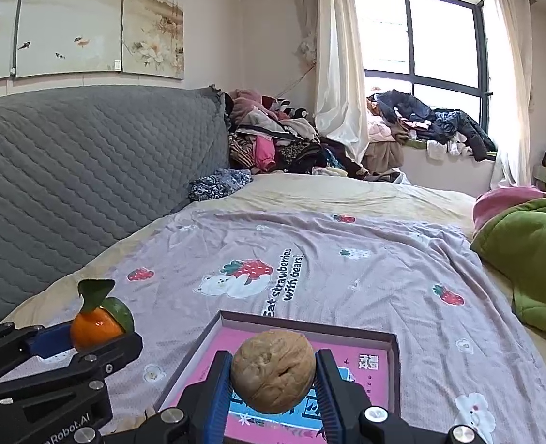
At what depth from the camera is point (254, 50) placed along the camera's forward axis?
8.270 ft

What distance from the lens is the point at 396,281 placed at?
590 mm

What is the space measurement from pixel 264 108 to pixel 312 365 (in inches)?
83.52

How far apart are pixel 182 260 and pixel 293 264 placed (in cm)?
27.6

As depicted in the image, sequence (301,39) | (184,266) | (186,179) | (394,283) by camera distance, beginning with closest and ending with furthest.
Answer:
(394,283), (184,266), (186,179), (301,39)

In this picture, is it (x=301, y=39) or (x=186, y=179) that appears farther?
(x=301, y=39)

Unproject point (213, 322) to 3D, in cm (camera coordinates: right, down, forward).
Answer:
(-10.0, 16.5, 46.6)

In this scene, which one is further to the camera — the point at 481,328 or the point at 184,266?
the point at 184,266

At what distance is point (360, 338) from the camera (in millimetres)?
425

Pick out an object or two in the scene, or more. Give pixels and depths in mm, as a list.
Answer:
- tangerine (97, 325): 145 mm
- brown walnut (272, 371): 93 mm
- lid (374, 379): 356 mm

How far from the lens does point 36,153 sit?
2.095 feet

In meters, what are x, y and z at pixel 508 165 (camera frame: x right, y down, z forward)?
(2.150, -0.661, 2.098)

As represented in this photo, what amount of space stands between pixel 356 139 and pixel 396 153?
1.567 feet

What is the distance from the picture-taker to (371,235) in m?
0.821

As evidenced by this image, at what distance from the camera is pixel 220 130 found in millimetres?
1750

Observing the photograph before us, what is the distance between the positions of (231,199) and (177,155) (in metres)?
0.342

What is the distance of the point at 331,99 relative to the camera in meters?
2.344

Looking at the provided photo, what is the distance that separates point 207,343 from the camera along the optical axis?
44.0 centimetres
